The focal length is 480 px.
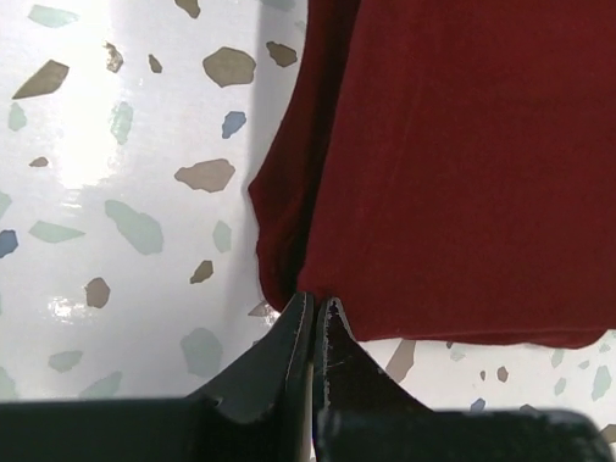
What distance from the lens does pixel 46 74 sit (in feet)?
0.516

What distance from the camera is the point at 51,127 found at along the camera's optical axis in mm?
159

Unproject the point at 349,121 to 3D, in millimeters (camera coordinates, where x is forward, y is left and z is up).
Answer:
(176, -16, 41)

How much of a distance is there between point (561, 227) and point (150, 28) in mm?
196

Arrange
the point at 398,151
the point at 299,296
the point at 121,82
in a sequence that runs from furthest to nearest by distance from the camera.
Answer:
1. the point at 398,151
2. the point at 121,82
3. the point at 299,296

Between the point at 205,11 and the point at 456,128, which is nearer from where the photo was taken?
the point at 205,11

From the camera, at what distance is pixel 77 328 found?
0.542ft

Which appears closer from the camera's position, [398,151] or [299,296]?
[299,296]

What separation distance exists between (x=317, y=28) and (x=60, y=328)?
14.1cm

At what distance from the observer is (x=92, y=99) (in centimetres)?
16.2

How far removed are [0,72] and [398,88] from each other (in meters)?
0.134

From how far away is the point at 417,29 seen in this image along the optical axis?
0.185 m

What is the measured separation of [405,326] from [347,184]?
0.066 metres

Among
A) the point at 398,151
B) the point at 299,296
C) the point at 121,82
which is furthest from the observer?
the point at 398,151

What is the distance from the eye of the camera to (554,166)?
216 mm

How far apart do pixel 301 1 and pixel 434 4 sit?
0.054m

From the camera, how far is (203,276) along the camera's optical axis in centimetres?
17.8

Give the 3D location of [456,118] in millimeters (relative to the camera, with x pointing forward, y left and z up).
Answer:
(199, -64, 48)

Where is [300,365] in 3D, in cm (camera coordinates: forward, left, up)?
(9.1, 0.1, -2.6)

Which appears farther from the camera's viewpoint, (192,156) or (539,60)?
(539,60)

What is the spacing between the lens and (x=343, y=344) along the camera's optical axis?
0.333ft

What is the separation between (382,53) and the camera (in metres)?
0.176

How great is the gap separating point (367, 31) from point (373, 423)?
168 millimetres
